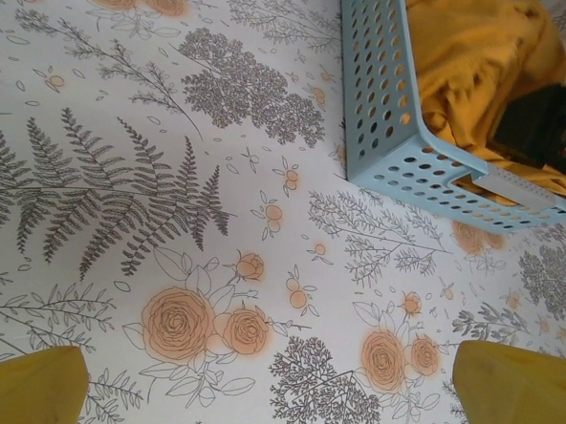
Hit the basket at pixel (397, 159) sideways toward the farthest side edge of the frame. Which way is that, left or right?
Options: left | right
-> left
If the image were rotated by four quarter turns, would the cloth at pixel (488, 49) sit on the right or left?
Options: left | right
-> right
Dragging the cloth at pixel (488, 49) to the left in the image: toward the centre or away from the centre?
Options: toward the centre | away from the centre
-> toward the centre
